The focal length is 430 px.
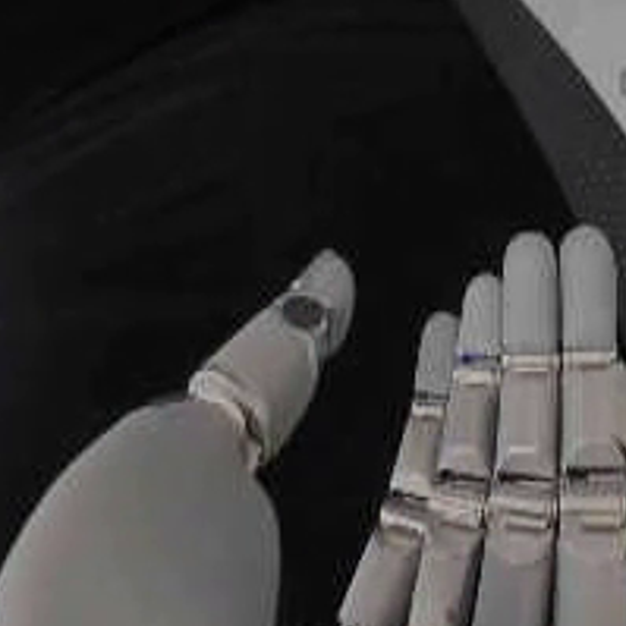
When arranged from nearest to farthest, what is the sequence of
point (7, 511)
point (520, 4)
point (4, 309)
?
point (520, 4) → point (7, 511) → point (4, 309)

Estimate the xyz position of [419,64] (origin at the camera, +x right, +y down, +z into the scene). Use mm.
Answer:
(259, -499, 995)

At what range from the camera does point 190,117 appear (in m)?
1.07

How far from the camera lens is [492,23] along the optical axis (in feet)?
1.34

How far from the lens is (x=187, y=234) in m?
0.87

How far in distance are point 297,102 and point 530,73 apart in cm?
72.8

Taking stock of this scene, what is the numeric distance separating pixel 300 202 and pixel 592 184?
613mm

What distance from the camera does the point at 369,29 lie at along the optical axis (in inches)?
43.60

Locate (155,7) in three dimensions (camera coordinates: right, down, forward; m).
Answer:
(-0.493, -0.799, 1.221)

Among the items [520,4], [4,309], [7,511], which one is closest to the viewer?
[520,4]

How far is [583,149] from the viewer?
0.972 ft

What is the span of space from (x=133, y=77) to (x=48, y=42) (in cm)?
32.0

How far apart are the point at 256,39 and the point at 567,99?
1.09 metres

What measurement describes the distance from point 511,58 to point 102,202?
0.94m

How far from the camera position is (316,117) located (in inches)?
37.89

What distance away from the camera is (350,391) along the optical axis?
637mm

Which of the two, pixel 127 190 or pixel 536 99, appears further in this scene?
pixel 127 190

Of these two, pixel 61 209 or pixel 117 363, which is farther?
pixel 61 209

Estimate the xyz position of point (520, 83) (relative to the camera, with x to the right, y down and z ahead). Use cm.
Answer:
(20.1, -18.8, 37.9)

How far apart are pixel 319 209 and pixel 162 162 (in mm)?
446

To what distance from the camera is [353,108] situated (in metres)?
0.95

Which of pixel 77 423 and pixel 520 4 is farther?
pixel 77 423

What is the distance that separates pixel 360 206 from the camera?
81.5 centimetres
